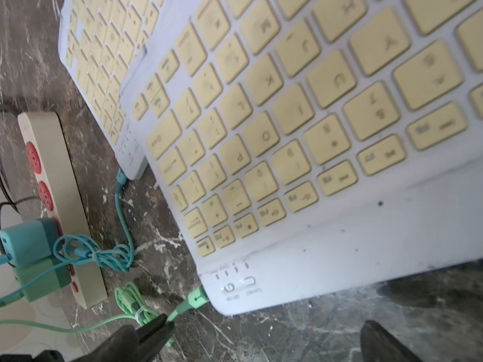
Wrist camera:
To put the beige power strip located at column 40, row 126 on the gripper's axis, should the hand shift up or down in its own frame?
up
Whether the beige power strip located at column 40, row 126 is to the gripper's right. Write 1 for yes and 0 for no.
0
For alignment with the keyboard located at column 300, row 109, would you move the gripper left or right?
right
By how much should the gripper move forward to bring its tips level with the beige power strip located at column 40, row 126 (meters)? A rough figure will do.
0.21
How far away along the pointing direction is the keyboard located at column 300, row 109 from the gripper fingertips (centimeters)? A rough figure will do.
3
